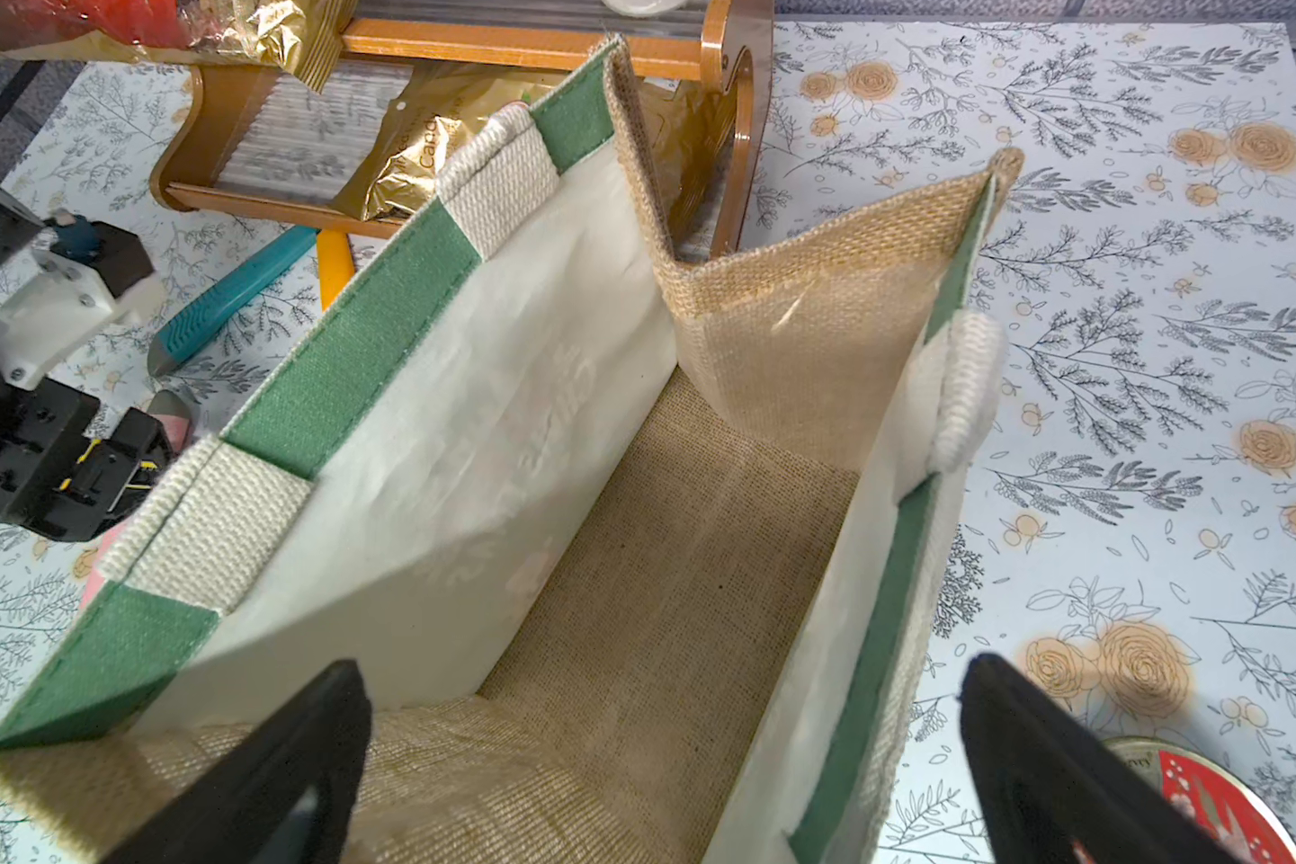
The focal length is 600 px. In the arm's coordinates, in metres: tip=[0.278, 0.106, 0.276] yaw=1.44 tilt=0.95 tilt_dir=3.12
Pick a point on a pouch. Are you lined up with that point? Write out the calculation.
Pouch: at (441, 410)
Spot straight below the gripper: (732, 686)
Gap right in the picture ≈ -0.097 m
Gap up in the picture ≈ 0.085 m
Picture right, in the arm's axes = (cos(yaw), sin(yaw)) = (cos(1.44), sin(1.44)) = (0.130, 0.991)
Picture up, in the arm's axes = (-sin(yaw), cos(yaw)) = (-0.991, 0.130)
Move = gap right × picture right + gap up × picture up = -0.097 × (0.130, 0.991) + 0.085 × (-0.991, 0.130) = (-0.097, -0.085) m
Goal = tip + move = (0.278, 0.106) + (-0.097, -0.085) = (0.181, 0.021) m
Distance to move = √((-0.097)² + (-0.085)²) = 0.129 m
Lined up (within 0.02 m)? 0.129 ≥ 0.02, so no
